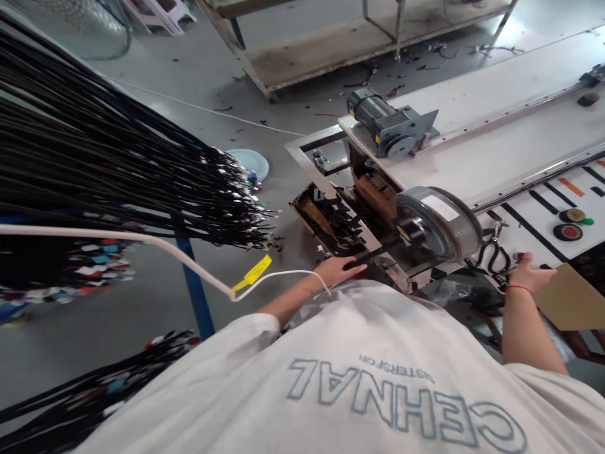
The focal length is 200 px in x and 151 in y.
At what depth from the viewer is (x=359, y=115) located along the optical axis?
525 millimetres

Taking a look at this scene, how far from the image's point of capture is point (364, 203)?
3.306 feet

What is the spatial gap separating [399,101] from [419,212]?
0.582 m

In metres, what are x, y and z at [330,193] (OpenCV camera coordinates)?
(0.081, -0.126, 0.590)

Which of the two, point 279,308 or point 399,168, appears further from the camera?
point 399,168

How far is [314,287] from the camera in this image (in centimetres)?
42.0

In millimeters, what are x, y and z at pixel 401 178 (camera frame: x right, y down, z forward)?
(271, -183, 518)

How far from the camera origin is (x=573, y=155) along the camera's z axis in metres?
0.357

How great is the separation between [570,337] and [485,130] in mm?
1350

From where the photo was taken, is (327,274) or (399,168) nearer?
(327,274)

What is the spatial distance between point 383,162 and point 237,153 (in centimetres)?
166.4

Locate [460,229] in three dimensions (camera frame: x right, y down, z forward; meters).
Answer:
(0.255, 0.006, 0.275)

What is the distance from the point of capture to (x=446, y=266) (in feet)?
1.416

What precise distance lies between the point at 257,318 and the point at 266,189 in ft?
5.014

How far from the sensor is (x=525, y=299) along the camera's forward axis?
0.288 meters

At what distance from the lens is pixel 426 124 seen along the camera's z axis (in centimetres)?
45.7

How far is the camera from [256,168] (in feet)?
5.885

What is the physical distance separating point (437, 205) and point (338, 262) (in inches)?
10.70

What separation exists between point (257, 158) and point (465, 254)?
1.809m

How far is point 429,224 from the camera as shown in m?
0.314
